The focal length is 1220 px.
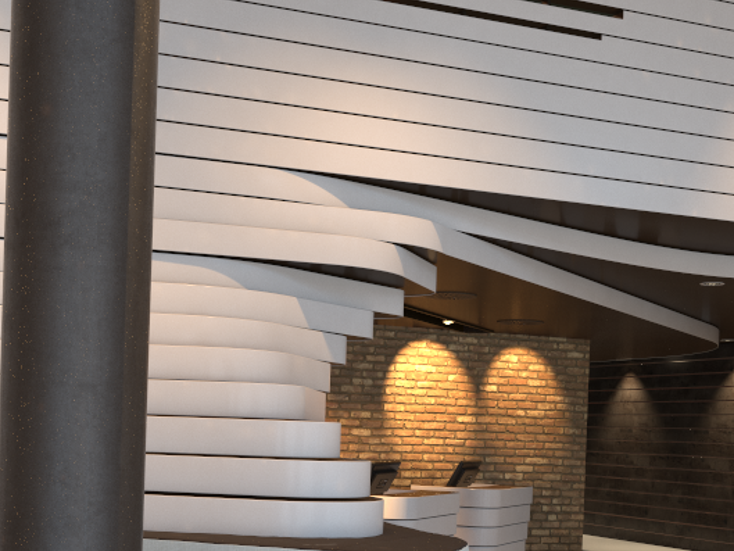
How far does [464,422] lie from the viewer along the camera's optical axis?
13.1 meters

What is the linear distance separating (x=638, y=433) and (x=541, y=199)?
10.1 meters

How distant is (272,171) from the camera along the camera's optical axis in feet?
23.2

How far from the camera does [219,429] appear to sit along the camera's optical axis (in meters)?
5.66

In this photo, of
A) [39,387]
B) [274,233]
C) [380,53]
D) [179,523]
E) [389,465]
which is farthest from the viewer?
[389,465]

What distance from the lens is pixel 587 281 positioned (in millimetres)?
10079

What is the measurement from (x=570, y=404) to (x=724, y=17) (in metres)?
6.04

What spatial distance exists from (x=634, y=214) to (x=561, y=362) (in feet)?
18.4

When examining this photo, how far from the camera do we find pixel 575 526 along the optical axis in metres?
13.6

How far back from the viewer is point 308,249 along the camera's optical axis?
7007 millimetres

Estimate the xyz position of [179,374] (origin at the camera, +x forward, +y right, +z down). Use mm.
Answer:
(6077, -937, 489)

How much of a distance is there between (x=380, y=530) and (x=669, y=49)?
13.7 ft

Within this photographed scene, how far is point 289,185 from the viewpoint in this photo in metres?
7.12

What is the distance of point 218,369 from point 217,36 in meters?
2.00

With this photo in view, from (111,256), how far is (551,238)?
19.5ft

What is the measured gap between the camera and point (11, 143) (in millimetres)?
3081

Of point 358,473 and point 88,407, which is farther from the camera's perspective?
point 358,473

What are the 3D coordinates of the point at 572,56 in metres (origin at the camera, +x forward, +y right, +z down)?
(8.01, 1.27, -1.35)

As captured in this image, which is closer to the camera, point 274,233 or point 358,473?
point 358,473

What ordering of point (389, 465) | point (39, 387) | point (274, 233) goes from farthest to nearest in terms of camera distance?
point (389, 465) → point (274, 233) → point (39, 387)

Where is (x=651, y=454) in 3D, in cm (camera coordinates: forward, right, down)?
(1697, 393, 247)

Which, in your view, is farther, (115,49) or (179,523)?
(179,523)

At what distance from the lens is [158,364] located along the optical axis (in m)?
6.07
